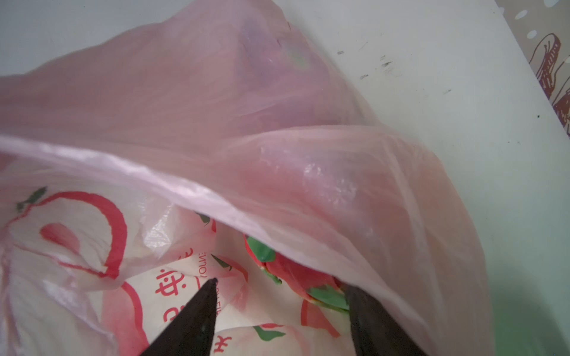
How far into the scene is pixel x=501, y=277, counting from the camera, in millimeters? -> 236 mm.
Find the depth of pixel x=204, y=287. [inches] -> 3.3 in.
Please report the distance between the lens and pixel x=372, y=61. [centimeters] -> 25.5 cm.
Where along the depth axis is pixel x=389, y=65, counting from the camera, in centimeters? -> 25.8 cm.
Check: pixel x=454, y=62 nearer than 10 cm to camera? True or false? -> False.
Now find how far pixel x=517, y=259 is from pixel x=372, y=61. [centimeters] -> 28.9 cm.
